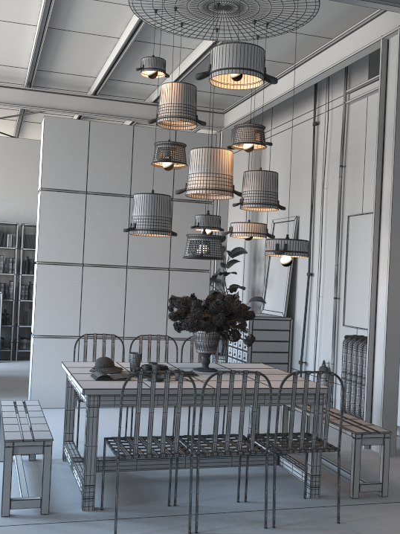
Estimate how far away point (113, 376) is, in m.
4.66
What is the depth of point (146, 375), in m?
4.88
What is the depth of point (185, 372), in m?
5.08
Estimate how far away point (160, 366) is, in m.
5.20
